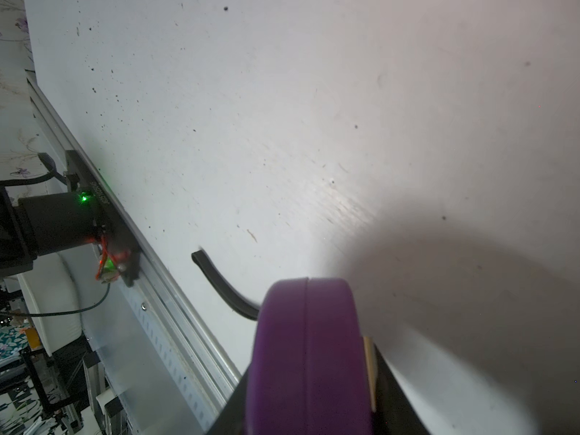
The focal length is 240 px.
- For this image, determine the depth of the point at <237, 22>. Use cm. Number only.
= 12.4
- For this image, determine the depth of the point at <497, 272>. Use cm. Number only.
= 7.5
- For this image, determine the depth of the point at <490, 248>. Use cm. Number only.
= 7.4
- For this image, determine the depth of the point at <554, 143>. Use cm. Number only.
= 6.0
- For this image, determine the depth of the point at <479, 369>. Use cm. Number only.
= 8.5
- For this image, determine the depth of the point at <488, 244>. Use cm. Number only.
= 7.5
